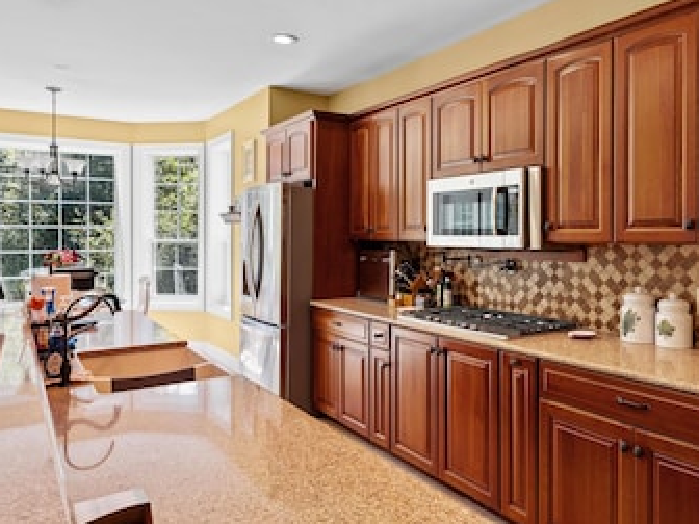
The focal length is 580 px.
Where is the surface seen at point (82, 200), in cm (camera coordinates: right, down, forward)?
(-290, -70, 688)

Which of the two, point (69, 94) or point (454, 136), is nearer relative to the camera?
point (454, 136)

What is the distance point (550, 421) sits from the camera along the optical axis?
2.38 metres

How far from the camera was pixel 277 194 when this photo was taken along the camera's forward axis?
4.41 m

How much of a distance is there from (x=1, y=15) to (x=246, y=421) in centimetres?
329

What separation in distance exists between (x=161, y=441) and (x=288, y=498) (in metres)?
0.50

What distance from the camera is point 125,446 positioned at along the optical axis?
153cm

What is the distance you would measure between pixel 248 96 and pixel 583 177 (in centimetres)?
385

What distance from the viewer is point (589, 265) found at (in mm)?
2906

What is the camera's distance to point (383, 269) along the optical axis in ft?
14.9

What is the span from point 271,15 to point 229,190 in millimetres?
2999

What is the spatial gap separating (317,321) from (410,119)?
1655 millimetres

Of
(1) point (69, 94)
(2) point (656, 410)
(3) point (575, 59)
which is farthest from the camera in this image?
(1) point (69, 94)

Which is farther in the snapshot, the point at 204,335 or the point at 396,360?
the point at 204,335

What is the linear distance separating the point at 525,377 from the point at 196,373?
1362 mm

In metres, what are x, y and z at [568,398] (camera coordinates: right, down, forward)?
(0.90, 0.55, 2.28)

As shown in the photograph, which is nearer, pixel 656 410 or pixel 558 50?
pixel 656 410

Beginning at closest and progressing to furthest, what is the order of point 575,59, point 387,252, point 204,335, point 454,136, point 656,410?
1. point 656,410
2. point 575,59
3. point 454,136
4. point 387,252
5. point 204,335

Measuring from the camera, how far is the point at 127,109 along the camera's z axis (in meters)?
6.27

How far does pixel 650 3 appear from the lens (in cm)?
251

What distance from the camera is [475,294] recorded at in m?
3.76

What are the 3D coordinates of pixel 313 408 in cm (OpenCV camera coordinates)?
(-24, 110, 450)

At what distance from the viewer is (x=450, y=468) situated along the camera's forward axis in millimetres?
3020
